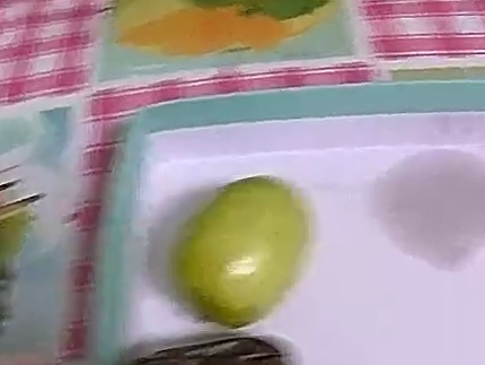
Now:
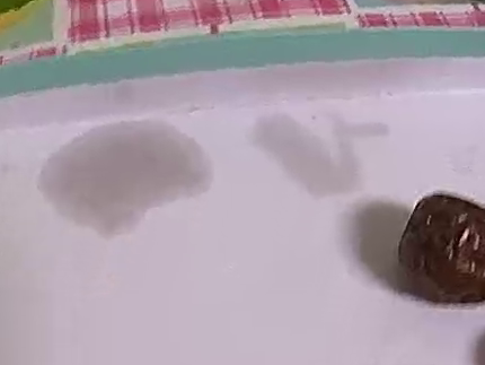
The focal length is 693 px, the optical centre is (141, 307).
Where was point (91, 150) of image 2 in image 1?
[416, 178]
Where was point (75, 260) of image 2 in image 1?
[415, 293]
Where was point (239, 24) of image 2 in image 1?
out of view
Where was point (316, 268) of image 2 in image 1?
out of view
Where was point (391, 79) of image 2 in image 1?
out of view
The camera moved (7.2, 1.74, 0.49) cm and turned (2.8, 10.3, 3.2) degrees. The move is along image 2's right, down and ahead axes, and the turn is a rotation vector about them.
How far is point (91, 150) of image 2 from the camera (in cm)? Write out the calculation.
In image 1: (416, 178)
Lens distortion: too large to triangulate
Estimated depth ≈ 24.7 cm
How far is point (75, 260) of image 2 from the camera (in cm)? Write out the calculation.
In image 1: (415, 293)
Lens distortion: too large to triangulate
Estimated depth ≈ 22.4 cm
